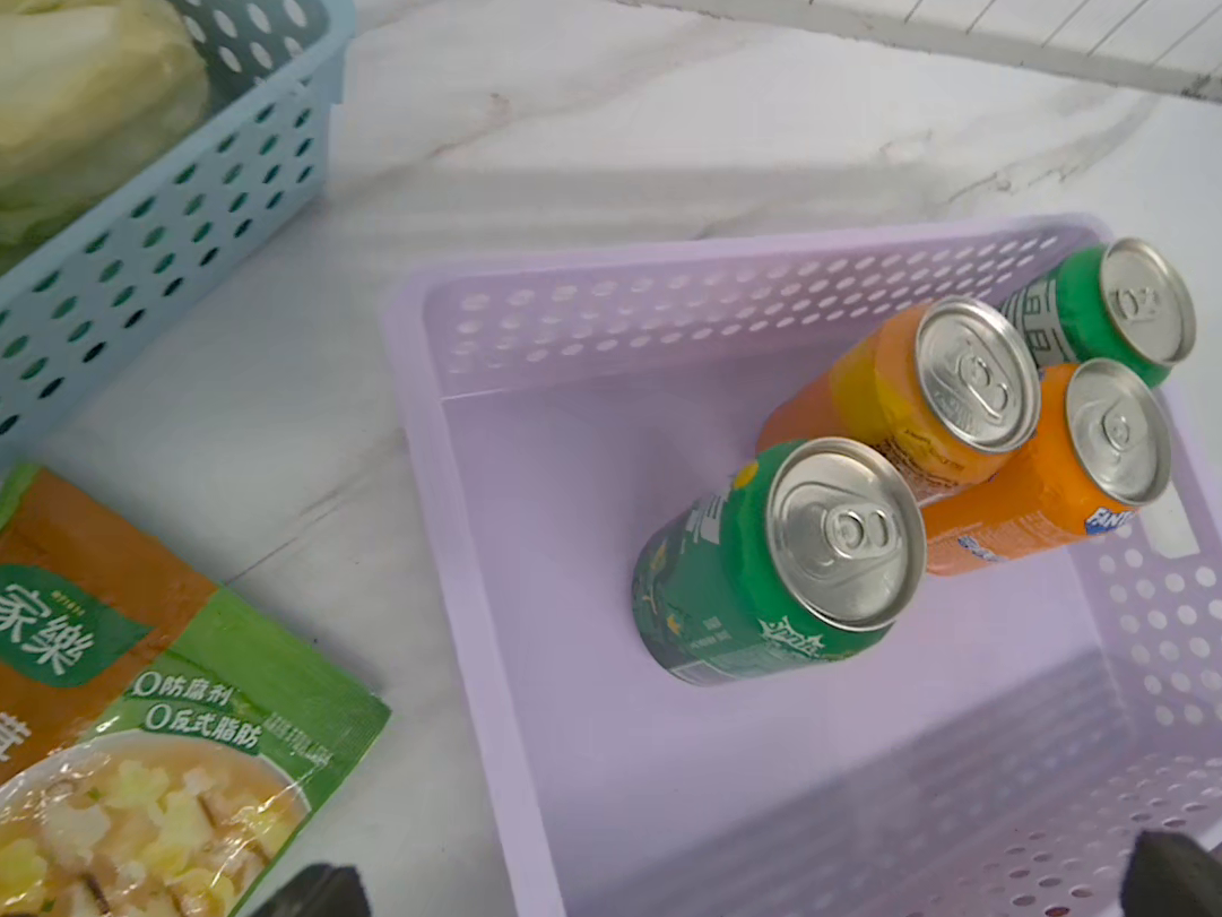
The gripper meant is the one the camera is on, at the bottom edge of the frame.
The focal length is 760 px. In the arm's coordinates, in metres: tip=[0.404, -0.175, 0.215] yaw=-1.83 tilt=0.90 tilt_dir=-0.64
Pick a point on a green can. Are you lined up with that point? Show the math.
Green can: pixel (773, 579)
Going straight down, the gripper lands at: (506, 818)
Gap right in the image ≈ 0.063 m
Gap up in the image ≈ 0.057 m
Image right, in the arm's axes = (cos(yaw), sin(yaw)) = (cos(-1.83), sin(-1.83)) = (-0.256, -0.967)
Image up, in the arm's axes = (-sin(yaw), cos(yaw)) = (0.967, -0.256)
Move = gap right × image right + gap up × image up = 0.063 × (-0.256, -0.967) + 0.057 × (0.967, -0.256) = (0.039, -0.076) m
Target = tip + move = (0.404, -0.175) + (0.039, -0.076) = (0.443, -0.251) m
Distance to move = √(0.039² + (-0.076)²) = 0.085 m
Lined up (within 0.02 m)? 0.085 ≥ 0.02, so no
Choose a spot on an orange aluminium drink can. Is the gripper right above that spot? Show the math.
Orange aluminium drink can: pixel (932, 390)
Going straight down, the gripper lands at: (506, 818)
Gap right in the image ≈ 0.125 m
Gap up in the image ≈ 0.122 m
Image right, in the arm's axes = (cos(yaw), sin(yaw)) = (cos(-1.83), sin(-1.83)) = (-0.256, -0.967)
Image up, in the arm's axes = (-sin(yaw), cos(yaw)) = (0.967, -0.256)
Move = gap right × image right + gap up × image up = 0.125 × (-0.256, -0.967) + 0.122 × (0.967, -0.256) = (0.086, -0.152) m
Target = tip + move = (0.404, -0.175) + (0.086, -0.152) = (0.490, -0.327) m
Distance to move = √(0.086² + (-0.152)²) = 0.175 m
Lined up (within 0.02 m)? 0.175 ≥ 0.02, so no
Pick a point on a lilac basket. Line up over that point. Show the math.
Lilac basket: pixel (812, 862)
Going straight down, the gripper lands at: (506, 818)
Gap right in the image ≈ 0.142 m
Gap up in the image ≈ -0.024 m
Image right, in the arm's axes = (cos(yaw), sin(yaw)) = (cos(-1.83), sin(-1.83)) = (-0.256, -0.967)
Image up, in the arm's axes = (-sin(yaw), cos(yaw)) = (0.967, -0.256)
Move = gap right × image right + gap up × image up = 0.142 × (-0.256, -0.967) + (-0.024) × (0.967, -0.256) = (-0.060, -0.131) m
Target = tip + move = (0.404, -0.175) + (-0.060, -0.131) = (0.344, -0.306) m
Distance to move = √((-0.060)² + (-0.131)²) = 0.144 m
Lined up before moving (within 0.02 m)? 0.144 ≥ 0.02, so no
